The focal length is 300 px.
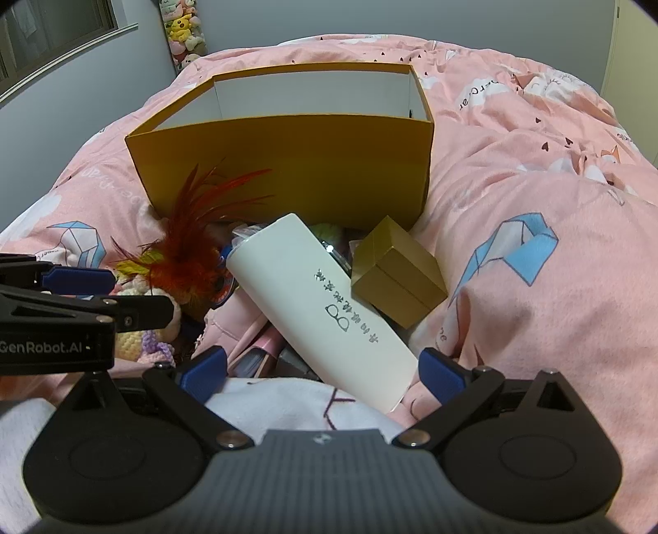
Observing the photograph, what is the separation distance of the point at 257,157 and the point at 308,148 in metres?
0.049

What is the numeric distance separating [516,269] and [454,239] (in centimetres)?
8.7

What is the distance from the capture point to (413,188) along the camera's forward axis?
0.263m

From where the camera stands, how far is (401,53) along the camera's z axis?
0.706 metres

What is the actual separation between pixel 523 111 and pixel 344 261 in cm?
45.6

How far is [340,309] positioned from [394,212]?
129 millimetres

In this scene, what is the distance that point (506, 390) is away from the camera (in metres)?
0.072

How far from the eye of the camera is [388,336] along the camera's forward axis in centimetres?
21.4

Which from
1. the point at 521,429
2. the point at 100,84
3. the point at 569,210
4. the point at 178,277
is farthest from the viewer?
the point at 100,84

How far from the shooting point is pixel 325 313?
20.2cm

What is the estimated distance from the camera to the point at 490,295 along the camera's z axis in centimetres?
14.7

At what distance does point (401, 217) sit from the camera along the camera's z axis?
0.955 ft

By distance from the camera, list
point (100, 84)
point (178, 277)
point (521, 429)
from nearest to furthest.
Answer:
point (521, 429) < point (178, 277) < point (100, 84)

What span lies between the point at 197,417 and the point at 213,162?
261 millimetres

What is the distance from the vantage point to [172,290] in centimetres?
22.6

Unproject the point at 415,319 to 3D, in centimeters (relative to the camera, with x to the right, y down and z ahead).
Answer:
(6.7, 3.1, 21.8)

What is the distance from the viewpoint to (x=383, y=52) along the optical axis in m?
0.709

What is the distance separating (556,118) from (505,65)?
47.0 centimetres

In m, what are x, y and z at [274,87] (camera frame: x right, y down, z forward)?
(-0.074, -0.281, 0.393)

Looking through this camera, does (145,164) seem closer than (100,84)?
Yes

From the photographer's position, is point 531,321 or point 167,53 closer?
point 531,321

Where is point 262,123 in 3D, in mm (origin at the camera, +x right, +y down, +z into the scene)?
(-51, -129, 233)
